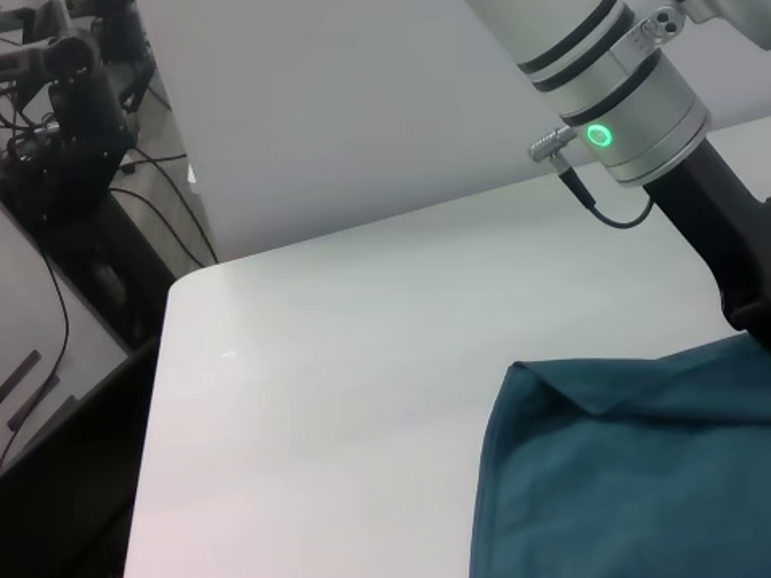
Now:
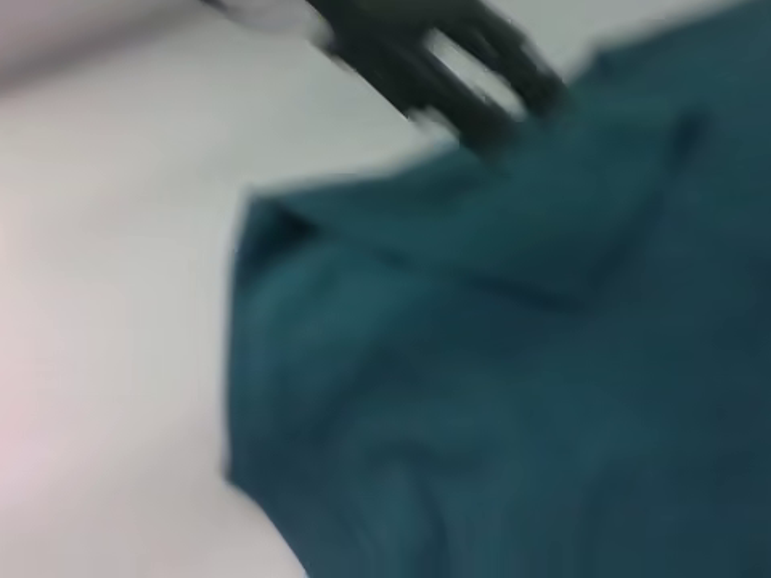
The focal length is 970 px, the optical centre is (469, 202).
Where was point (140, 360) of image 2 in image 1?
[388, 513]
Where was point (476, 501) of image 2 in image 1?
out of view
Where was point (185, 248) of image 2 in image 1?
[443, 407]
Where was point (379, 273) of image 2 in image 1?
[642, 465]
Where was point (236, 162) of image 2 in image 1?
[500, 331]
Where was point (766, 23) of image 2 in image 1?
out of view
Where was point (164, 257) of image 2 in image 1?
[422, 413]
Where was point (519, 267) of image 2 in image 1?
out of view
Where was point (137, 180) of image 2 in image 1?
[404, 336]
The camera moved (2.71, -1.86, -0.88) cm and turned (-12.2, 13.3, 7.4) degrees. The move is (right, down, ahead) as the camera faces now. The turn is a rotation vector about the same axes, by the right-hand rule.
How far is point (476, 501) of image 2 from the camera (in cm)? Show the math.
Same point in image 1: out of view, so can't triangulate
Estimated depth ≈ 40.1 cm
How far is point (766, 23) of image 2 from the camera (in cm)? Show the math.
Same point in image 1: out of view, so can't triangulate
Estimated depth ≈ 65.2 cm
